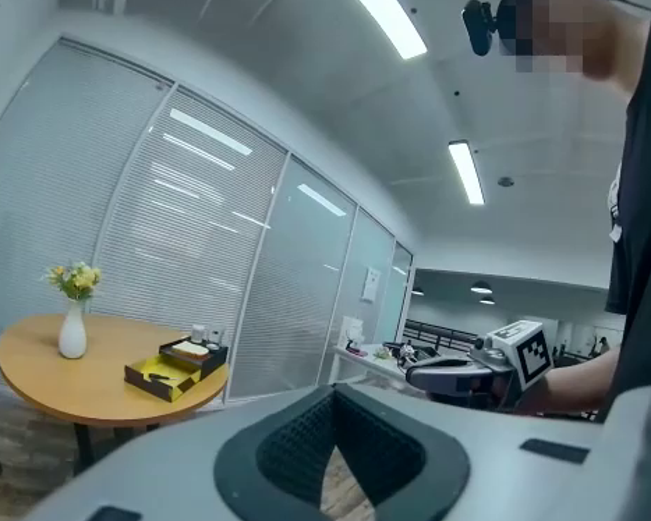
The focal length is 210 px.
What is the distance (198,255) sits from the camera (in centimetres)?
137.8

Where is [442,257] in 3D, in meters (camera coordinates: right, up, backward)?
(2.095, 0.084, -3.472)

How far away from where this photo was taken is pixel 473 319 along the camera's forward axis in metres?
4.063

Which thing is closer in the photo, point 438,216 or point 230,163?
point 230,163

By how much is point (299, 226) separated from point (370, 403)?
76.92 inches

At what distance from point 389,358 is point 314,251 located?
123.8 centimetres

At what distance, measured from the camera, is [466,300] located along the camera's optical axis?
4.302 metres

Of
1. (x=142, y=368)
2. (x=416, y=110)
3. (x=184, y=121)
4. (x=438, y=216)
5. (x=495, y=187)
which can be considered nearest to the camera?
(x=142, y=368)

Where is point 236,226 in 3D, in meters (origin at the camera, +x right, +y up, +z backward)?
(-0.697, 0.274, -1.569)

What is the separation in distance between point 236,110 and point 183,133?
0.478 m

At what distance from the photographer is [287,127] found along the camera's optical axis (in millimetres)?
1833

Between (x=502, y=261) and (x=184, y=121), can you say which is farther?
(x=502, y=261)

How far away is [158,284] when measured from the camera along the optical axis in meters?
1.184

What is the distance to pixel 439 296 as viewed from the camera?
15.528ft

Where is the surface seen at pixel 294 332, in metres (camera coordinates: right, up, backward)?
(-0.305, -0.709, -1.980)

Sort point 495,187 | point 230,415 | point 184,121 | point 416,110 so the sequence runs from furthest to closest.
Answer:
point 495,187 > point 416,110 > point 184,121 > point 230,415

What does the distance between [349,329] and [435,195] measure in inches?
108.36

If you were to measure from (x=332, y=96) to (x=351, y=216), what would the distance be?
1.429 m

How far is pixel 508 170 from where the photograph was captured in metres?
2.276

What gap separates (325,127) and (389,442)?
103.09 inches

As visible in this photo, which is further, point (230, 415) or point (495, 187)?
point (495, 187)

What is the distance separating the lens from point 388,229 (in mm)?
3073

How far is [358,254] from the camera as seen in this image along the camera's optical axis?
2.631m
